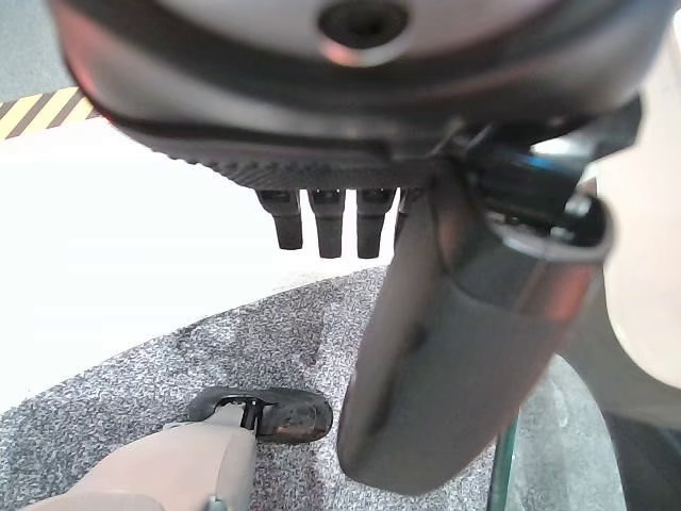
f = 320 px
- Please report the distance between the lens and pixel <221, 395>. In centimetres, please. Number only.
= 41
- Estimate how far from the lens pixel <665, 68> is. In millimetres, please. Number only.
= 198
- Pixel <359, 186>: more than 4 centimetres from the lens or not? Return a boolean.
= true
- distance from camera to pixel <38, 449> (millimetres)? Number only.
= 374
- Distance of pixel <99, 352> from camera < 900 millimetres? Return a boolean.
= true
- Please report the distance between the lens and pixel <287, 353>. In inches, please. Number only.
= 18
